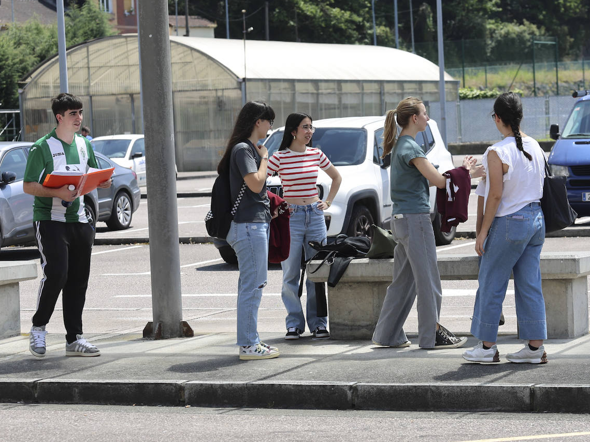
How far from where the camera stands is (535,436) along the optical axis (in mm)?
5630

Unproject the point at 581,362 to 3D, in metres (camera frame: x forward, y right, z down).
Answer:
(6.86, 1.88, 0.93)

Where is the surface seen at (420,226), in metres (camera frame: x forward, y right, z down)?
(7.45, 0.89, 0.04)

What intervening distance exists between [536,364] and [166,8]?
411cm

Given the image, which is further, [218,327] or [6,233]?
[6,233]

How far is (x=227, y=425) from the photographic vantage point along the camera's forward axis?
6.29 meters

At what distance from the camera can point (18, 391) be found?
24.1ft

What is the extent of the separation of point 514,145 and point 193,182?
101 ft

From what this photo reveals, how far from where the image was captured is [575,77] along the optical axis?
60.7 meters

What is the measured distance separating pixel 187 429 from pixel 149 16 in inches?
152

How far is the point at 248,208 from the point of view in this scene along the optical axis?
751 centimetres

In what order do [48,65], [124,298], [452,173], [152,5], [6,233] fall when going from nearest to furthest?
[452,173]
[152,5]
[124,298]
[6,233]
[48,65]

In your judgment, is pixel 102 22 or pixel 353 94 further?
pixel 102 22

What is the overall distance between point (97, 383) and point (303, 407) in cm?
146

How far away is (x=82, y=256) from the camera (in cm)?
812

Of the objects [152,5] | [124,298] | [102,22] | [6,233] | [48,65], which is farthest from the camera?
[102,22]

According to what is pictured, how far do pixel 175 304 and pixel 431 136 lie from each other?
7.27 m

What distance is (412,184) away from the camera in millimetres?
7472

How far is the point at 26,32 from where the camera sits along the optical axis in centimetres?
6367

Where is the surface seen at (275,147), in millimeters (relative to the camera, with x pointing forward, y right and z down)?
(14877, -278, -1043)

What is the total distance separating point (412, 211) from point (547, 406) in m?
1.83

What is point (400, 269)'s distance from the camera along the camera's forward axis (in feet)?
25.1

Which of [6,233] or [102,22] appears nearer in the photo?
[6,233]
